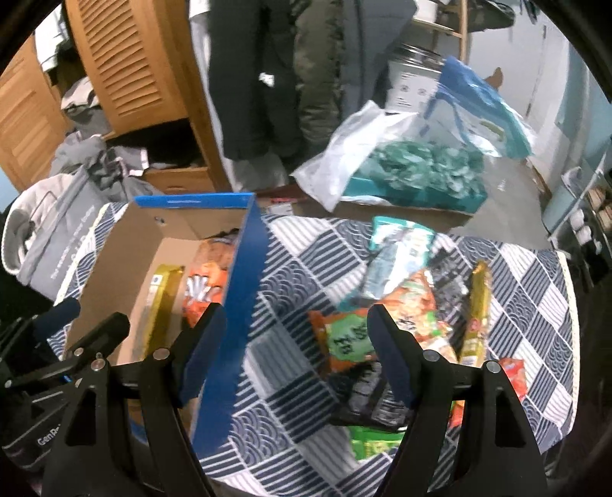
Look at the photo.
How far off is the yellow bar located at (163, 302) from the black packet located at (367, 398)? Approx. 30cm
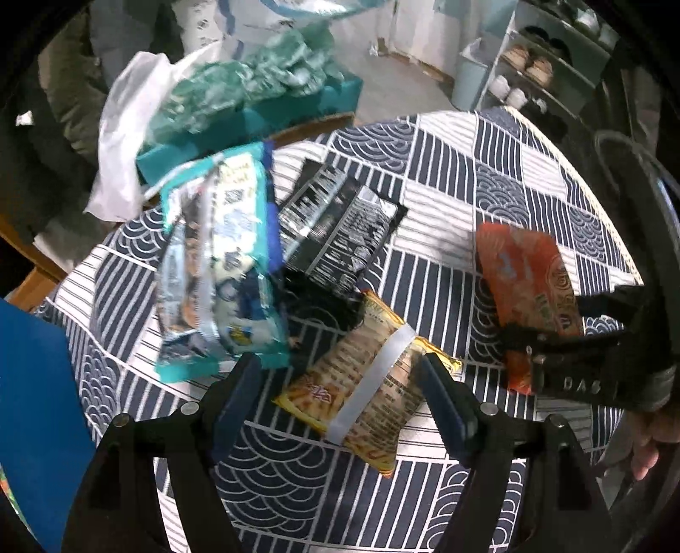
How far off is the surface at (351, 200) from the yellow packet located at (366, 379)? Approx. 12cm
